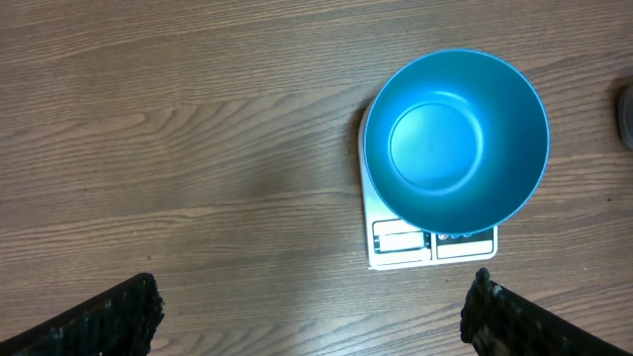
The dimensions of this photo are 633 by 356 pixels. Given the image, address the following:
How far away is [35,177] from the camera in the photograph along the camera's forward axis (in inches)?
15.53

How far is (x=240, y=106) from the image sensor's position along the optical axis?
1.276ft

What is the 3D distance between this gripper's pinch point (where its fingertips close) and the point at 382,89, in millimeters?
225

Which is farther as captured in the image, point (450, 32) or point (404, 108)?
point (450, 32)

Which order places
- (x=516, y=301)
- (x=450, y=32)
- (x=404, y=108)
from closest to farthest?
1. (x=516, y=301)
2. (x=404, y=108)
3. (x=450, y=32)

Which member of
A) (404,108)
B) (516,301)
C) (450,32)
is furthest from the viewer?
(450,32)

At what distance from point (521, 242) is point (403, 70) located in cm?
27.2

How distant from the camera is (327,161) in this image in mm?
391

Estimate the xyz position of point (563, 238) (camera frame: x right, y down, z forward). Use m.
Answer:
(0.304, 0.074, 0.394)

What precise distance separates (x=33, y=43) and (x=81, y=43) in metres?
0.059

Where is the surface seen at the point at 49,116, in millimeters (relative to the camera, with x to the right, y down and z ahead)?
(-330, -77, 391)

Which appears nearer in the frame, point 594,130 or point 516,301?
point 516,301

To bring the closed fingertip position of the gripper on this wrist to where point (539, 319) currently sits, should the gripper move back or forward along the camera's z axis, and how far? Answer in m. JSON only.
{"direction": "back", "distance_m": 0.028}

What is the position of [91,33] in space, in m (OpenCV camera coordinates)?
(-0.275, -0.177, 0.387)

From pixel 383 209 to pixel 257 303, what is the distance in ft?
0.640

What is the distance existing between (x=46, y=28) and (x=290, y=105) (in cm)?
31.1

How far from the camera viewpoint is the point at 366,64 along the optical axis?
38.6 centimetres

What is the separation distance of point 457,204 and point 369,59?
0.196 m

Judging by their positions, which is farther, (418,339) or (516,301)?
(418,339)

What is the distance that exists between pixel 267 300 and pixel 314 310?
5.9cm

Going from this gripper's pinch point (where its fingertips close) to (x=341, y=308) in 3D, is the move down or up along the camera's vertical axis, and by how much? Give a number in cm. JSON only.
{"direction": "down", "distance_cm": 12.8}

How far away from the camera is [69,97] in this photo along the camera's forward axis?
390 mm

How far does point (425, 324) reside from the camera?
1.316 feet

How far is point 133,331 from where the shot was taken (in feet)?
0.273

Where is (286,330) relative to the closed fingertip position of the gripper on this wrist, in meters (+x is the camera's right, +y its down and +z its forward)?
(-0.039, 0.157, 0.308)

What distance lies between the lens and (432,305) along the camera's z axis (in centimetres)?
40.0

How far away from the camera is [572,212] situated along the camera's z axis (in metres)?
0.392
